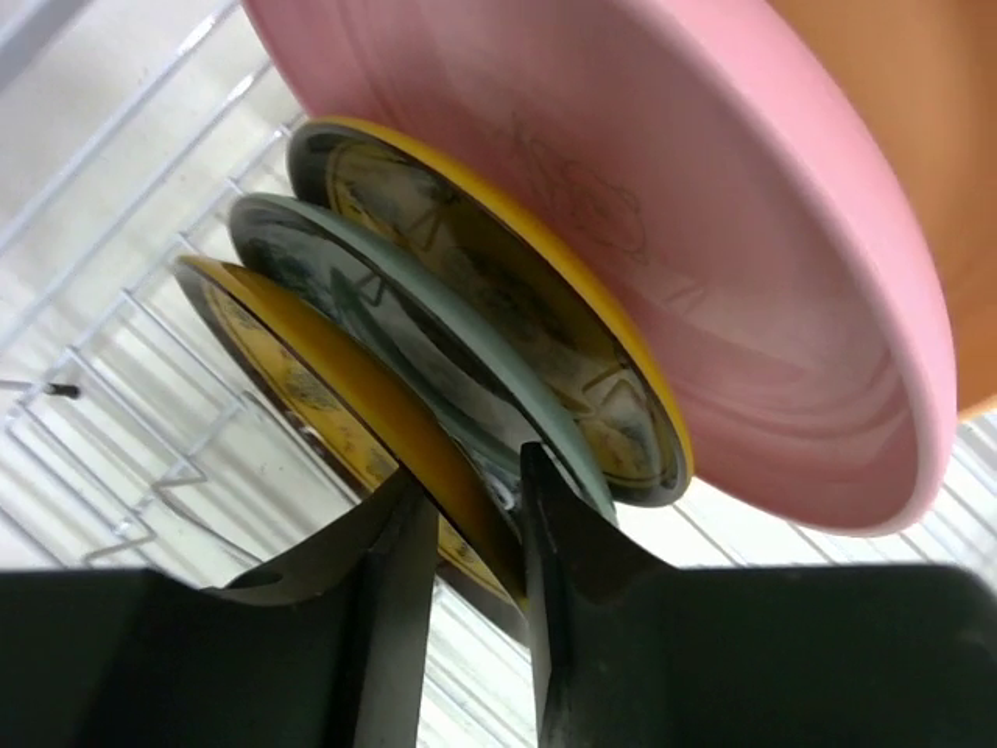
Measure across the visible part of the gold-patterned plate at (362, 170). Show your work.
Actual span ≈ 12.4 cm
Edge pixels: (326, 120), (692, 469)
Span in pixels = sqrt((692 - 326)^2 + (469 - 120)^2) = 506 px
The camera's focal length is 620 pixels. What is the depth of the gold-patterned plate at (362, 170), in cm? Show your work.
Depth = focal length * actual span / span in pixels = 620 * 12.4 / 506 = 15.2 cm
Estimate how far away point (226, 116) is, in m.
0.262
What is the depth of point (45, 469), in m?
0.258
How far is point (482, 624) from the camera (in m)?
0.268
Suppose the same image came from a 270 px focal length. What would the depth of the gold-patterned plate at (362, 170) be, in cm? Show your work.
Depth = focal length * actual span / span in pixels = 270 * 12.4 / 506 = 6.6 cm
